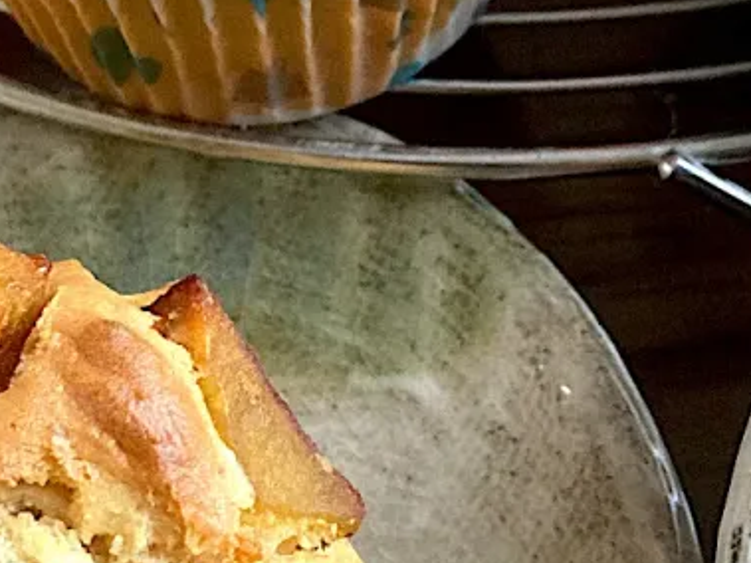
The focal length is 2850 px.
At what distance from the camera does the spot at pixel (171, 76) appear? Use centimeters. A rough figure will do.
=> 26 centimeters
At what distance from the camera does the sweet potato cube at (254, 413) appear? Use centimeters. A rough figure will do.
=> 22 centimeters
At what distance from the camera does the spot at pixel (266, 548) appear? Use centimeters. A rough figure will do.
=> 22 centimeters
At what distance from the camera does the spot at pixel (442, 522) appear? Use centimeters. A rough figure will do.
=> 23 centimeters
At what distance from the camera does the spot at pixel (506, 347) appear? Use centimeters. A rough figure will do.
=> 24 centimeters
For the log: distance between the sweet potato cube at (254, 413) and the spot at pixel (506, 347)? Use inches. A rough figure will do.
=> 1 inch
